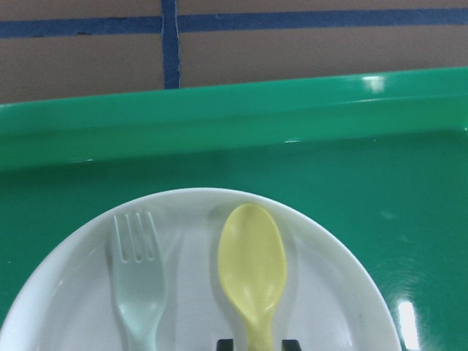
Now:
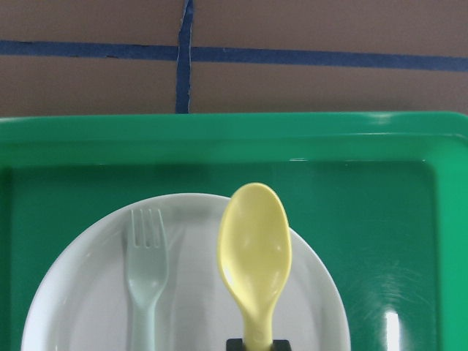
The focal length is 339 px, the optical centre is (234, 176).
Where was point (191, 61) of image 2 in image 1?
[179, 32]
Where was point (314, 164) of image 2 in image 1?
[336, 142]
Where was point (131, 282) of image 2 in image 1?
[122, 307]
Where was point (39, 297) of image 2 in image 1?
[3, 334]
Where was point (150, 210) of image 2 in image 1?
[137, 214]
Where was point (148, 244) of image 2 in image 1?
[140, 255]
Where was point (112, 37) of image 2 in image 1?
[83, 11]
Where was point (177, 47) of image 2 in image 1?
[160, 17]
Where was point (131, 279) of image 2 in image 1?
[121, 304]
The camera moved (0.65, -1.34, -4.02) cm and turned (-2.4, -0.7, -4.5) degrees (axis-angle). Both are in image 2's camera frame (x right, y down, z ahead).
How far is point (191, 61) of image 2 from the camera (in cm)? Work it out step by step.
Match in image 1: (179, 32)
Lens distortion: small
Corrected for the turn = (179, 32) rotated by (2.4, 0.7, 4.5) degrees = (194, 11)
Disparity in y = 11 - 61 = -50 px
Pixels from centre = 11 - 176 = -165 px
Depth = (focal length * move down - pixels from centre * move ahead) / disparity = (339 * (-1.34) - (-165) * (-4.02)) / (-50) = (-454.26 - 663.3) / (-50) = -1117.56 / (-50) = 22.4 cm
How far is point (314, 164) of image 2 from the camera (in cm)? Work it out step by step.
Match in image 1: (336, 142)
Lens distortion: small
Corrected for the turn = (336, 142) rotated by (2.4, 0.7, 4.5) degrees = (344, 136)
Disparity in x = 344 - 314 = 30 px
Pixels from centre = 344 - 234 = 110 px
Depth = (focal length * move right - pixels from centre * move ahead) / disparity = (339 * 0.65 - 110 * (-4.02)) / 30 = (220.35 - (-442.2)) / 30 = 662.55 / 30 = 22.1 cm
